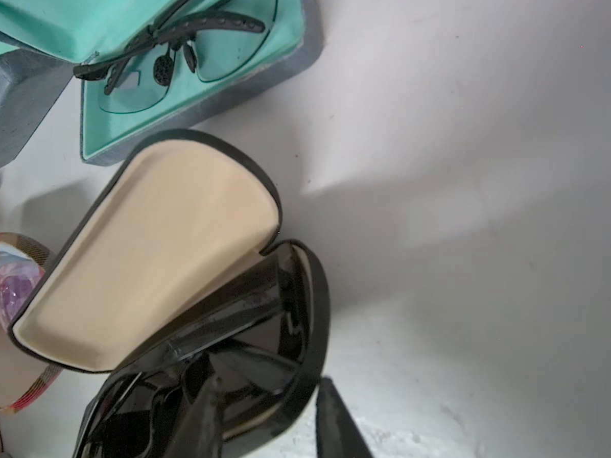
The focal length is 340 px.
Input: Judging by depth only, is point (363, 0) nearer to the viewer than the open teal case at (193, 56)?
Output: yes
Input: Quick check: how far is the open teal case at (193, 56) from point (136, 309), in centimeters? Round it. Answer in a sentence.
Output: The direct distance between the open teal case at (193, 56) and point (136, 309) works out to 12 cm.
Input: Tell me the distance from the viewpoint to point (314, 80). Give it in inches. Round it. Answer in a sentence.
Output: Relative to the camera, point (314, 80) sits at a depth of 6 in.
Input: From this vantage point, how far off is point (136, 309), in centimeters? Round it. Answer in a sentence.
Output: In camera coordinates, point (136, 309) has a depth of 16 cm.
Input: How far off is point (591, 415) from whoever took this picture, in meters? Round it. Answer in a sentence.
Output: In this image, the depth of point (591, 415) is roughly 0.11 m.
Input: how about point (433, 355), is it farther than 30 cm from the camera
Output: no
